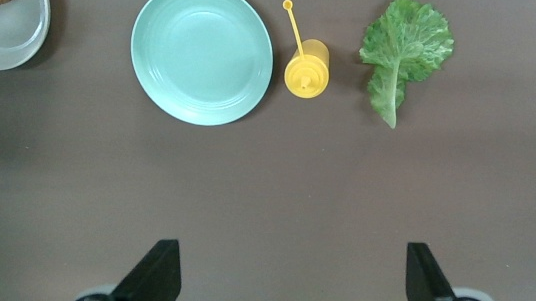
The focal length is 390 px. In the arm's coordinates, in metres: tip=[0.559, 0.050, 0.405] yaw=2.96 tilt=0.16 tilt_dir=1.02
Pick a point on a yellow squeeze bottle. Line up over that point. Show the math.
Yellow squeeze bottle: pixel (307, 68)
Spot straight below the gripper: (327, 78)
Offset right in the picture ≈ -0.016 m
Offset up in the picture ≈ 0.039 m
Picture right, in the arm's axes = (cos(yaw), sin(yaw)) = (cos(2.96), sin(2.96)) = (-0.984, 0.181)
Picture up, in the arm's axes = (-sin(yaw), cos(yaw)) = (-0.181, -0.984)
Move = offset right × picture right + offset up × picture up = -0.016 × (-0.984, 0.181) + 0.039 × (-0.181, -0.984) = (0.009, -0.041) m
Target = tip + move = (0.559, 0.050) + (0.009, -0.041) = (0.568, 0.009) m
Length of the move = √(0.009² + (-0.041)²) = 0.042 m
Lined up before moving (within 0.02 m)? 0.042 ≥ 0.02, so no
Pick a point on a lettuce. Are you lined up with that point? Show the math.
Lettuce: pixel (407, 43)
Spot straight below the gripper: (327, 78)
Offset right in the picture ≈ 0.108 m
Offset up in the picture ≈ 0.051 m
Picture right, in the arm's axes = (cos(yaw), sin(yaw)) = (cos(2.96), sin(2.96)) = (-0.984, 0.181)
Picture up, in the arm's axes = (-sin(yaw), cos(yaw)) = (-0.181, -0.984)
Move = offset right × picture right + offset up × picture up = 0.108 × (-0.984, 0.181) + 0.051 × (-0.181, -0.984) = (-0.116, -0.031) m
Target = tip + move = (0.559, 0.050) + (-0.116, -0.031) = (0.443, 0.019) m
Length of the move = √((-0.116)² + (-0.031)²) = 0.120 m
Lined up (within 0.02 m)? 0.120 ≥ 0.02, so no
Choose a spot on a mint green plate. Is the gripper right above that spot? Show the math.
Mint green plate: pixel (201, 43)
Spot straight below the gripper: (327, 78)
Offset right in the picture ≈ -0.179 m
Offset up in the picture ≈ 0.054 m
Picture right, in the arm's axes = (cos(yaw), sin(yaw)) = (cos(2.96), sin(2.96)) = (-0.984, 0.181)
Picture up, in the arm's axes = (-sin(yaw), cos(yaw)) = (-0.181, -0.984)
Move = offset right × picture right + offset up × picture up = -0.179 × (-0.984, 0.181) + 0.054 × (-0.181, -0.984) = (0.166, -0.086) m
Target = tip + move = (0.559, 0.050) + (0.166, -0.086) = (0.725, -0.036) m
Length of the move = √(0.166² + (-0.086)²) = 0.187 m
Lined up (within 0.02 m)? 0.187 ≥ 0.02, so no
